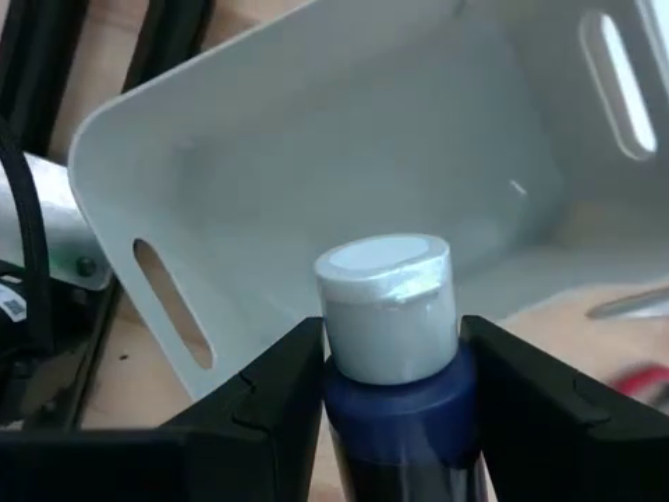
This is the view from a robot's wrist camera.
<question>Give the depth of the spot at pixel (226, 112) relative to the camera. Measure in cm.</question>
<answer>Around 20.8cm.</answer>
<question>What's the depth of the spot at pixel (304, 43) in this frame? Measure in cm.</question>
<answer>Around 15.5cm.</answer>
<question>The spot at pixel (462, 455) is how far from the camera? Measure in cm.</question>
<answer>Around 8.1cm.</answer>
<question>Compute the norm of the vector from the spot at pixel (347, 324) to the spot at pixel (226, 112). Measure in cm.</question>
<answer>Around 15.7cm.</answer>
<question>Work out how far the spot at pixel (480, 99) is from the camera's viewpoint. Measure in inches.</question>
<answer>Around 8.8in.</answer>
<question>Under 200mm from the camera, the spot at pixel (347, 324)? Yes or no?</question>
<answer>Yes.</answer>
